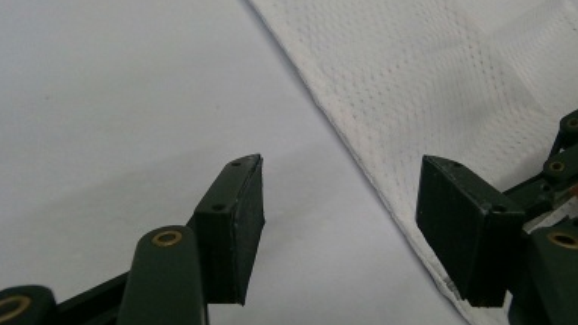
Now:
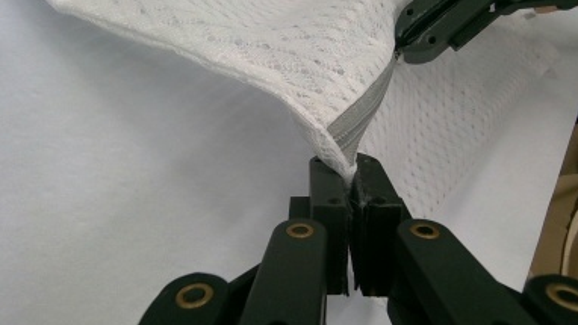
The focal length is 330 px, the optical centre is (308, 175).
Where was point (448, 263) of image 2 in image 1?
on the gripper
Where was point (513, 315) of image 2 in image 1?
on the gripper
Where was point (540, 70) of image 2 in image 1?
out of view
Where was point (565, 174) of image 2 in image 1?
out of view
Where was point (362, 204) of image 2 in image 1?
on the gripper
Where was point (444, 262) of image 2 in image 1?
on the gripper
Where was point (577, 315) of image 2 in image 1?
on the gripper
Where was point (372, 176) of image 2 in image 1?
on the gripper
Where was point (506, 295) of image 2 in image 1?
on the gripper
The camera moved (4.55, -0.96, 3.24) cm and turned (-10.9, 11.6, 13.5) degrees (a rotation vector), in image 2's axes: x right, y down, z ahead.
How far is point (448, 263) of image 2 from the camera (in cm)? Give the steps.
Match in image 1: it moves with the camera, so can't triangulate
Depth ≈ 6.2 cm
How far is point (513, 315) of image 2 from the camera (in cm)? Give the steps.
Match in image 1: it moves with the camera, so can't triangulate
Depth ≈ 5.0 cm
